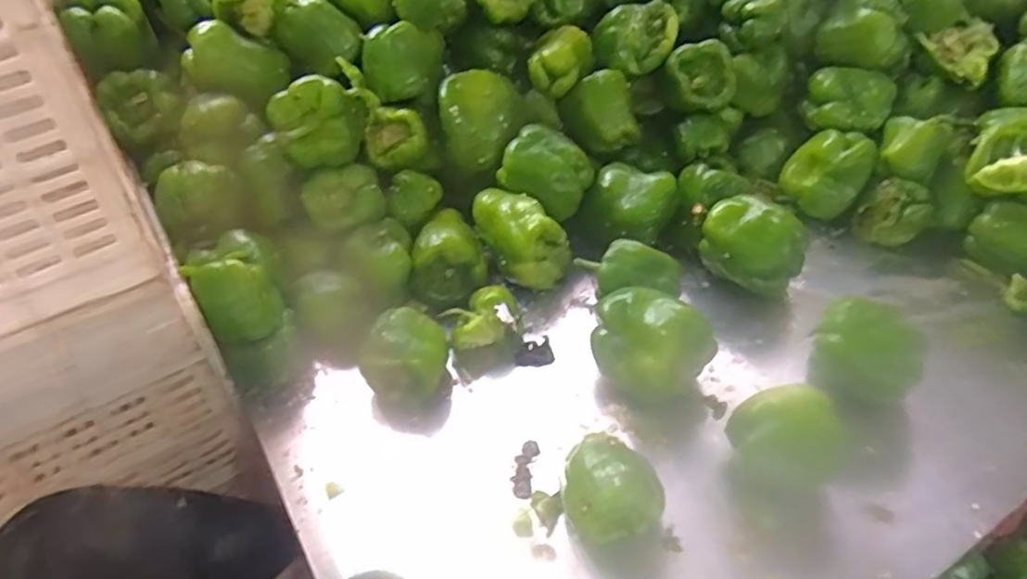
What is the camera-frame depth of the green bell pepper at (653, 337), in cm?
60.7
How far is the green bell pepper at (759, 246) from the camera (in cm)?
69.6
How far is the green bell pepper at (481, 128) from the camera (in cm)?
72.9
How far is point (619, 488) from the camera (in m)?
0.482
